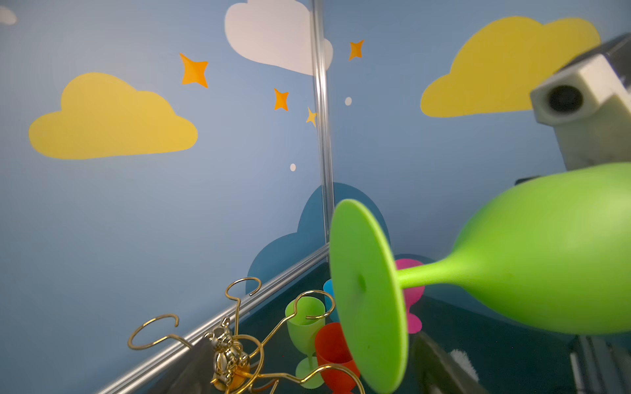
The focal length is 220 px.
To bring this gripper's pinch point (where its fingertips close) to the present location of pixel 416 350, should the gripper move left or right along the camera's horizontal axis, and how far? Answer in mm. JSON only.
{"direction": "right", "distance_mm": 42}

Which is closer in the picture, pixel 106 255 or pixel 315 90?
pixel 106 255

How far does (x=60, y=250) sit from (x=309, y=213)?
2.104 feet

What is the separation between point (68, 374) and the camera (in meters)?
0.404

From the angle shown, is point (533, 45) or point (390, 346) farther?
point (533, 45)

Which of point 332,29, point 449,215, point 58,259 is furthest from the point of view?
point 332,29

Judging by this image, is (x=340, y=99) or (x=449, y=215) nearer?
(x=449, y=215)

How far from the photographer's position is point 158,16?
426 mm

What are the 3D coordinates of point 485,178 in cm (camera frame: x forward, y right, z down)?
(56.7, 44.8, -9.8)

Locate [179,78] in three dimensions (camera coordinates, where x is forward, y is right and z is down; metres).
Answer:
(0.466, -0.276, -0.275)

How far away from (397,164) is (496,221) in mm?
640

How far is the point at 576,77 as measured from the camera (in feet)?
0.484

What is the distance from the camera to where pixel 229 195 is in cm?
59.3

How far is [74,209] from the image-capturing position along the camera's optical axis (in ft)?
1.247

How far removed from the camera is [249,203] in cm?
64.4

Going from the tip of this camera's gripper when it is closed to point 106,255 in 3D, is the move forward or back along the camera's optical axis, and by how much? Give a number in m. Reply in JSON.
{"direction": "forward", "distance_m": 0.327}

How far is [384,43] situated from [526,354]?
815 millimetres

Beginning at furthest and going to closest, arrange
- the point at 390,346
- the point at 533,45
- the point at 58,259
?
the point at 533,45
the point at 58,259
the point at 390,346

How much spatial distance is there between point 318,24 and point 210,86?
438 mm

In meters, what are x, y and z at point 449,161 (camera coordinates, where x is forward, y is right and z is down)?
(0.606, 0.380, -0.146)

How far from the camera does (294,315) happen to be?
458 mm

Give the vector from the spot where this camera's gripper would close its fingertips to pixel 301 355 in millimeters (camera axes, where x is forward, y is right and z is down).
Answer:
(460, -23, 265)

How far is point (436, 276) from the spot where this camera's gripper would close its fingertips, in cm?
6.5

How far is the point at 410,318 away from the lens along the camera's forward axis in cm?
63.0

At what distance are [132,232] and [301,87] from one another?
1.991 ft

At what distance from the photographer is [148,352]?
0.499 meters

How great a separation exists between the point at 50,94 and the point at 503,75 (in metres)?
0.850
